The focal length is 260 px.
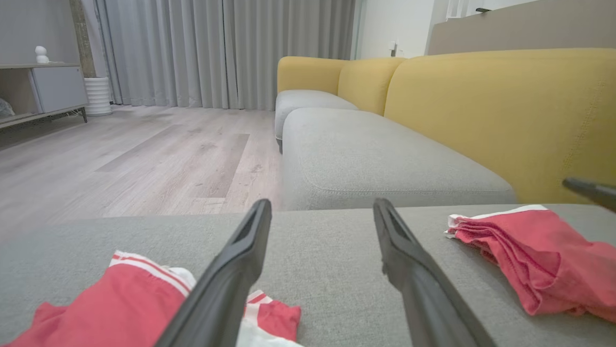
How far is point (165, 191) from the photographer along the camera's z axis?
121.1 cm

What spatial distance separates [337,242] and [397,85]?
4.382 feet

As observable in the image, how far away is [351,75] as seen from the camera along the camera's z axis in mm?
2187

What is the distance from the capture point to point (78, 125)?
2238 mm

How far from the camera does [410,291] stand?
69 mm

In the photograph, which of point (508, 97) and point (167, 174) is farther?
point (167, 174)

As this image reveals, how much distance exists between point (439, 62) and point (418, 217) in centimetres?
99.9

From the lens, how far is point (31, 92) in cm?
181.0

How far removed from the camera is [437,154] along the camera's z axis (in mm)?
731

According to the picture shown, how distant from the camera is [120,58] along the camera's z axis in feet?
10.25

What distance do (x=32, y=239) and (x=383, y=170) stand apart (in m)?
0.60

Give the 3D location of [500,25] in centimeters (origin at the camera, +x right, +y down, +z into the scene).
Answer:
(84.7, -65.7, 110.8)

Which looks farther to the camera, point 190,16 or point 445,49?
point 190,16

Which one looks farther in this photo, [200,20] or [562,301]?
[200,20]

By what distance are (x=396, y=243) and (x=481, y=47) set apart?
1521mm

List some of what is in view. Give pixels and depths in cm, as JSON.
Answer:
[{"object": "low cabinet", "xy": [38, 88], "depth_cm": 182.6}, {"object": "yellow backrest", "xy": [517, 116], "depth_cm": 67.1}]

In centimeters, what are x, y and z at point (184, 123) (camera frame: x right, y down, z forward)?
(-115.0, -46.4, 249.6)

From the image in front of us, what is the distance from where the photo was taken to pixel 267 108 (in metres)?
3.53
